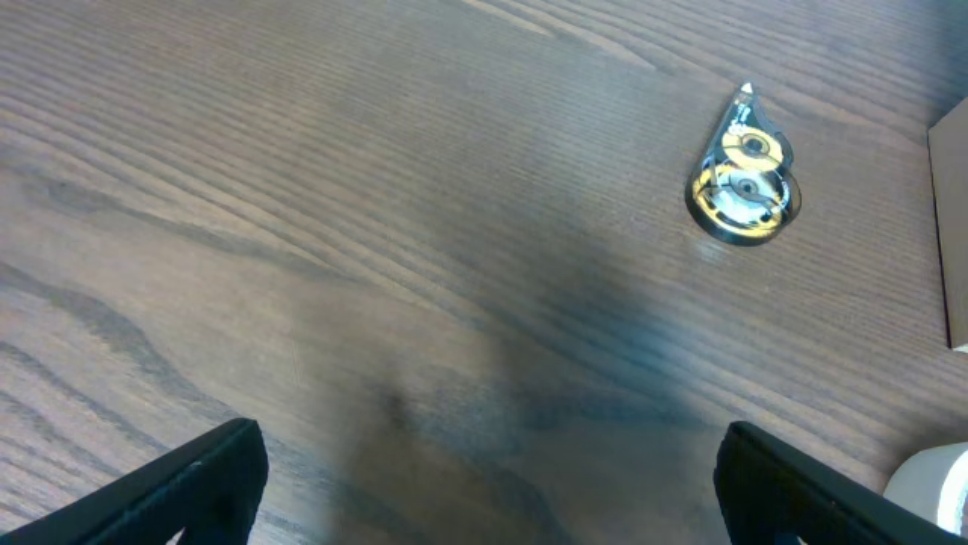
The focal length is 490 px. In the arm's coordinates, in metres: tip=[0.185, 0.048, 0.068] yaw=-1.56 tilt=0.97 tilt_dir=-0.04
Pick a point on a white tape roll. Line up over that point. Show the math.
White tape roll: at (926, 489)
Going straight down, the gripper lands at: (467, 489)
Error right in the picture: about 0.145 m
Error up in the picture: about -0.001 m
Picture right, in the arm's axes = (cos(yaw), sin(yaw)) = (cos(-1.56), sin(-1.56)) = (0.011, -1.000)
Picture up, in the arm's axes = (-sin(yaw), cos(yaw)) = (1.000, 0.011)
Move = error right * picture right + error up * picture up = 0.145 * (0.011, -1.000) + (-0.001) * (1.000, 0.011) = (0.001, -0.145) m
Goal = tip + move = (0.185, 0.048) + (0.001, -0.145) = (0.186, -0.097) m
Distance to move = sqrt(0.001^2 + (-0.145)^2) = 0.145 m
Lined up before moving (within 0.02 m)? 0.145 >= 0.02, so no
